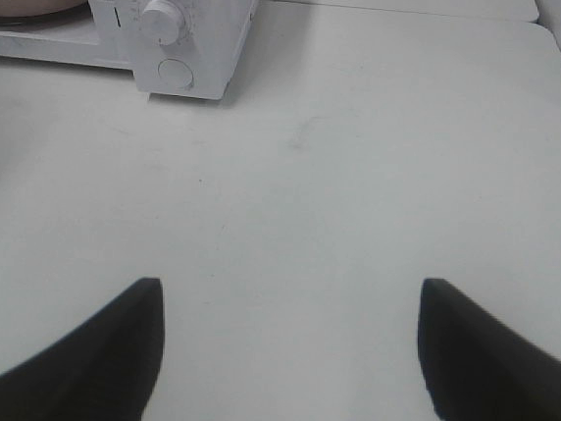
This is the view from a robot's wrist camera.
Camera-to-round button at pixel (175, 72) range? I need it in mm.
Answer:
Looks like 499 mm.
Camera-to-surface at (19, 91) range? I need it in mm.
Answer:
Looks like 547 mm.
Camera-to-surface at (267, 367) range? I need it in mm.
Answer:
Looks like 362 mm.
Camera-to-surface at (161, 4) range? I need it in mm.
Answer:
Looks like 432 mm.
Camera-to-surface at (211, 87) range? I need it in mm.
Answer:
Looks like 509 mm.
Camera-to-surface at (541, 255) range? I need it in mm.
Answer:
Looks like 422 mm.
